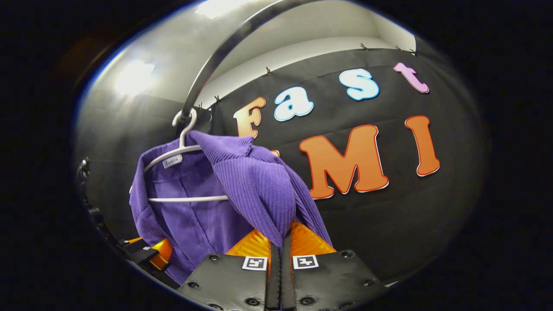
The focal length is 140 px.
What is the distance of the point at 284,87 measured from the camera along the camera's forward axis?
827mm

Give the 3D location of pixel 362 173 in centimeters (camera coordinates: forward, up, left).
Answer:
(54.1, -7.4, -38.2)

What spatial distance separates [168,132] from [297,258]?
1236 millimetres

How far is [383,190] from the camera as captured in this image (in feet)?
1.583

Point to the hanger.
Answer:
[181,150]

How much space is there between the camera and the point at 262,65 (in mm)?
1466

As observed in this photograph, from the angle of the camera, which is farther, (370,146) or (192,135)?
(370,146)

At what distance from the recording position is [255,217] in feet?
0.359

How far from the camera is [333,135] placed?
0.624 metres

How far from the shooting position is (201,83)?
0.143 m

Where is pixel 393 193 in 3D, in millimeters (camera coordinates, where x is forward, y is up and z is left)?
(452, -178, -529)

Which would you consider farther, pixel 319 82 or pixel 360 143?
pixel 319 82

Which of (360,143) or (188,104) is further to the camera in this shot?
(360,143)

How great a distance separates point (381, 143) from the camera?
1.628 feet

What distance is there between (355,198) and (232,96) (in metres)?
1.303

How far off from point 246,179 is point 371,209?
25.62 inches

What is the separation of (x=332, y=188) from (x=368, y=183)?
177 mm

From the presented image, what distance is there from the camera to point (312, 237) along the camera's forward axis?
0.321 feet
